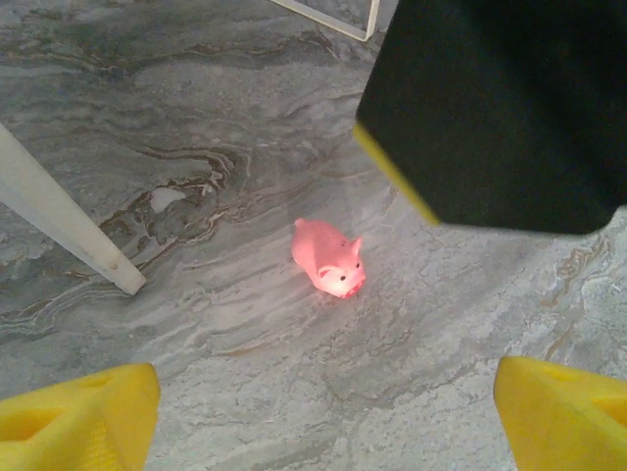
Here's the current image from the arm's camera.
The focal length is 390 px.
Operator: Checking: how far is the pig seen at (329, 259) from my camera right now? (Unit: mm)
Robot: 206 millimeters
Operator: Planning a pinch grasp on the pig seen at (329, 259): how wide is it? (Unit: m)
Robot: 0.044 meters
